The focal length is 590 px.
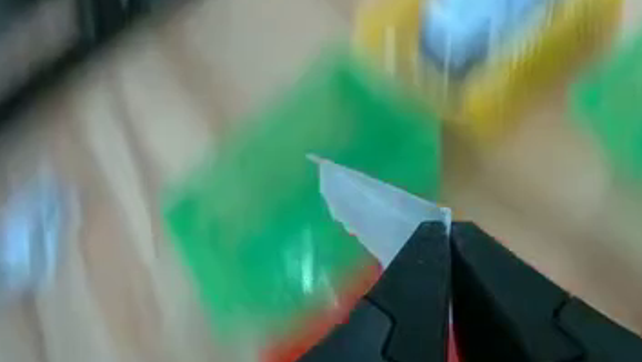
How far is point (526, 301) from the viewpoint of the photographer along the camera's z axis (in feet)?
0.24

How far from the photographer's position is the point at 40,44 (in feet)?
2.16

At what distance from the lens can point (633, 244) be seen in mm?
278

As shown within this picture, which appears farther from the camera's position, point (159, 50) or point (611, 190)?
point (159, 50)

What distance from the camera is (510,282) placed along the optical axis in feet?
0.26

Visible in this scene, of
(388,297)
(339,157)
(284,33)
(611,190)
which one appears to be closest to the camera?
(388,297)

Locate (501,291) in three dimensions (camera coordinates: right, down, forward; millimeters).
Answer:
(24, 15, 77)

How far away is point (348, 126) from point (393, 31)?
0.232 ft

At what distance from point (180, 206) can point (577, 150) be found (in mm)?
239

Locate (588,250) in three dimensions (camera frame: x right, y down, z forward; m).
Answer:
(0.136, 0.036, 0.287)

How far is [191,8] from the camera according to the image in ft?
1.99

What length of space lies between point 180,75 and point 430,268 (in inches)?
19.63

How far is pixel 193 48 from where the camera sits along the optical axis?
56.6cm

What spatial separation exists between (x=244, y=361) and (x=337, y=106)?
6.63 inches

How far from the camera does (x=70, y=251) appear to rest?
0.49 m

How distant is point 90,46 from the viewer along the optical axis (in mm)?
637

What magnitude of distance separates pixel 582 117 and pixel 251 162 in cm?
20.7

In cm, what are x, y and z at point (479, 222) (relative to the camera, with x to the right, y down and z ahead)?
(9.0, 2.4, 32.6)

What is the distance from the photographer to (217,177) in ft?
1.27

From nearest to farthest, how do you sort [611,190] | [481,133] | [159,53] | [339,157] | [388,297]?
[388,297], [611,190], [481,133], [339,157], [159,53]

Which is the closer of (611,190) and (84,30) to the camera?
(611,190)

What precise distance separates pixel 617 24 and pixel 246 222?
27.3 centimetres

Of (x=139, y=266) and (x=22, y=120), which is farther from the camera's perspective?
(x=22, y=120)
